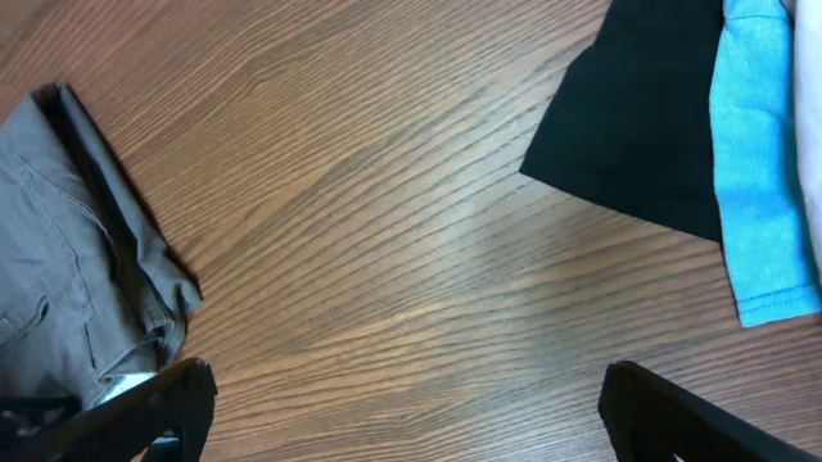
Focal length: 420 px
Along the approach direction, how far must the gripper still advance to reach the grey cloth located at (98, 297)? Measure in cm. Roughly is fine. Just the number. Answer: 24
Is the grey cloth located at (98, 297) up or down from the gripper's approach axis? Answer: down
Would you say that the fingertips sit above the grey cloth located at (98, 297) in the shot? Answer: no
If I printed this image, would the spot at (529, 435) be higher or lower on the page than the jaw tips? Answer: lower
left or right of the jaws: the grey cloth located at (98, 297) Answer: left
